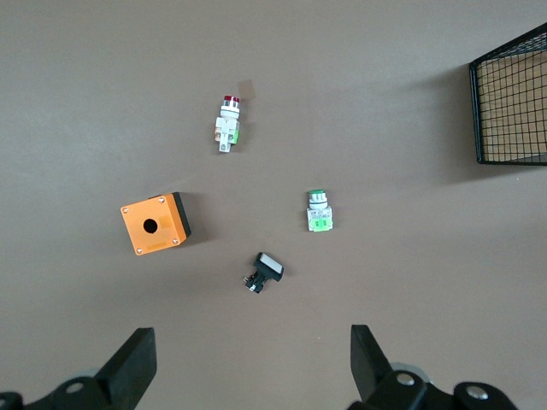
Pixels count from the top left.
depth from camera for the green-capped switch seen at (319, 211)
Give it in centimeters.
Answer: 51.8 centimeters.
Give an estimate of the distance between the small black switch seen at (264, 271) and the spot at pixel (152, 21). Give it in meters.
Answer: 0.422 meters.
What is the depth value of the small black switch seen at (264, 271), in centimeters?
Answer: 52.3 centimeters.
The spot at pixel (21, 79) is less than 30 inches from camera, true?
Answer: Yes.
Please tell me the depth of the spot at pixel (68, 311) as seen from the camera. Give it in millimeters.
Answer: 583 millimeters.
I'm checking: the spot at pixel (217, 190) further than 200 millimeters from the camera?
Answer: Yes.
